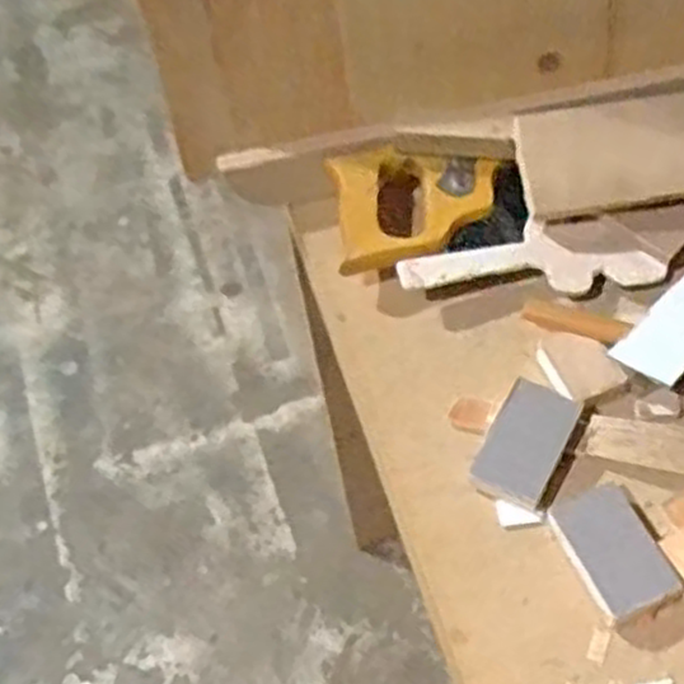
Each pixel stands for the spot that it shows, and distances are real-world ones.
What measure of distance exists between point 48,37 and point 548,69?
1614 mm

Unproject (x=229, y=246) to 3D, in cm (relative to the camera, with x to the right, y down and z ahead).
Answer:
(-20.7, -17.6, 173.2)

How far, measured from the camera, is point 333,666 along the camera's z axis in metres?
1.26

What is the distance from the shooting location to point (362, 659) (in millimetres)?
1264

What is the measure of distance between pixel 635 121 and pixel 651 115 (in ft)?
0.05

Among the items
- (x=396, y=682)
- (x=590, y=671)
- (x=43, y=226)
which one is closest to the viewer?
(x=590, y=671)

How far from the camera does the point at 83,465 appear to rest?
150.3 cm

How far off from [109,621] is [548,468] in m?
1.02

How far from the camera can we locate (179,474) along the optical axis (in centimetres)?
147.8

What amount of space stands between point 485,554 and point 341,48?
0.38 meters

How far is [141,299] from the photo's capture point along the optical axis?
1690mm

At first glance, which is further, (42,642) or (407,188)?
(42,642)

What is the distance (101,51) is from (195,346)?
0.78m

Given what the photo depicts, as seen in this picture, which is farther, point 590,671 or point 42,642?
point 42,642

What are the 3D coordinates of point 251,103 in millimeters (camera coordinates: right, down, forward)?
(-64, -171, 680)

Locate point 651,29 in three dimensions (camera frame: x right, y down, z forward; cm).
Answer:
(23.2, -23.3, 67.8)

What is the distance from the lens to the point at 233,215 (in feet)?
5.79

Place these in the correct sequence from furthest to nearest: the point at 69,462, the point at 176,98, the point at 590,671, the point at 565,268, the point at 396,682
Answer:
the point at 69,462 → the point at 396,682 → the point at 176,98 → the point at 565,268 → the point at 590,671

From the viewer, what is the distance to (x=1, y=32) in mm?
2033

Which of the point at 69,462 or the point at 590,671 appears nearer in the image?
the point at 590,671

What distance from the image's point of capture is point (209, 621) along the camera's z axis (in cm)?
134.2

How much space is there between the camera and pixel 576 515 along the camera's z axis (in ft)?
1.66

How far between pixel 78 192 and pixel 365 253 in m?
1.32
